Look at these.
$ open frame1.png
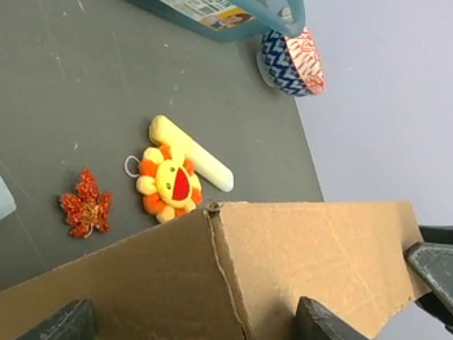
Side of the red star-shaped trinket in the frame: left.
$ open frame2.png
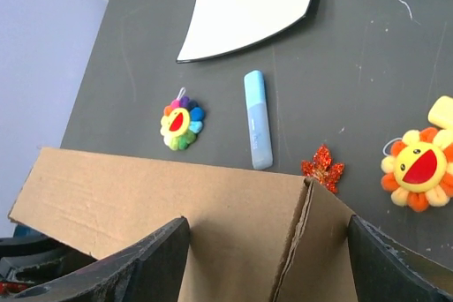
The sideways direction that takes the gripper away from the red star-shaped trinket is left.
